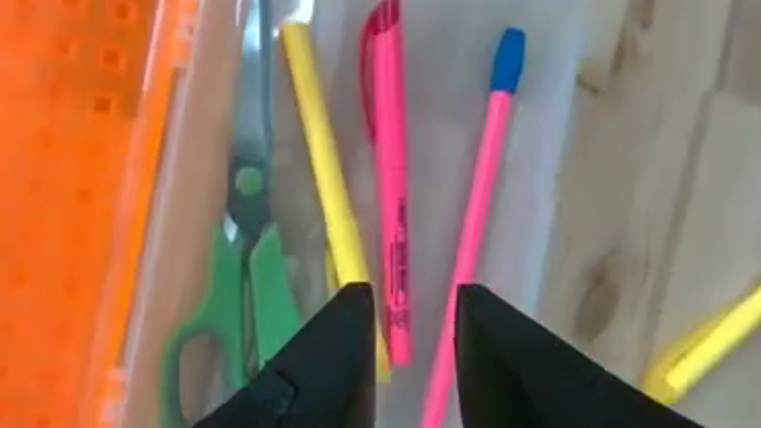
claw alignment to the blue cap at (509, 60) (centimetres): right 4.5 / up 2.0
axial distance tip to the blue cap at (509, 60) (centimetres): 16.1
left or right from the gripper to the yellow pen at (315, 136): left
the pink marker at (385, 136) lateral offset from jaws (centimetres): left 0.2
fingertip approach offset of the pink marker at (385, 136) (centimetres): 14.4
